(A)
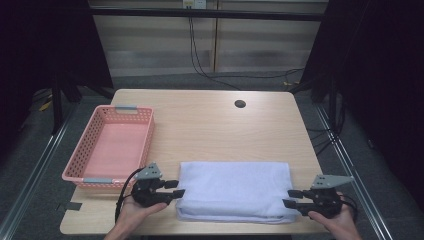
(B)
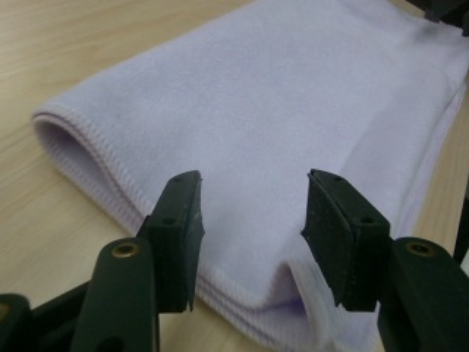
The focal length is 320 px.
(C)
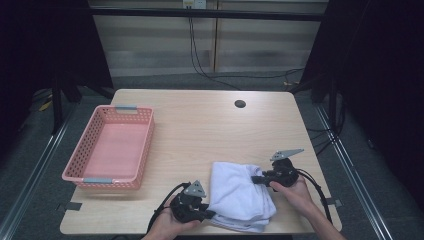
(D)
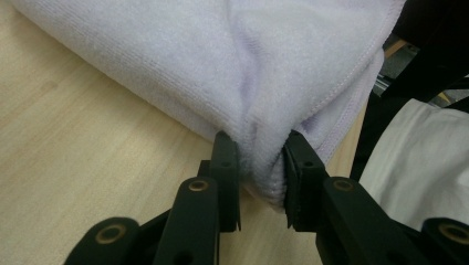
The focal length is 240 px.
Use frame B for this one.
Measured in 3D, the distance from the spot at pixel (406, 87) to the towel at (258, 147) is 16.2 centimetres.
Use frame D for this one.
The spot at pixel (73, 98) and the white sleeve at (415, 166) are 25.8 centimetres apart.
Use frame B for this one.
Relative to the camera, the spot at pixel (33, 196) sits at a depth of 14.4 centimetres.
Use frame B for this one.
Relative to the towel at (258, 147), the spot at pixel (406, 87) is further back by 8.2 centimetres.
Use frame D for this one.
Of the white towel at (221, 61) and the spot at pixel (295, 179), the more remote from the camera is the white towel at (221, 61).
